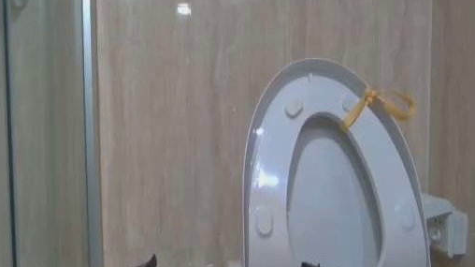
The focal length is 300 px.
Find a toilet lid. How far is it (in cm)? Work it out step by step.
Position in the image: (332, 194)
Endpoints: (244, 197), (419, 197)
Size in the image = 419 - 244 = 175 px
Real size ≈ 36.7 cm
Distance = focal length · real size / size in the image = 300 · 36.7 / 175 = 62.9 cm
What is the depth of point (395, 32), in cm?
97.4
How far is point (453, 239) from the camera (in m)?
0.866
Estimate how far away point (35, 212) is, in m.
0.656
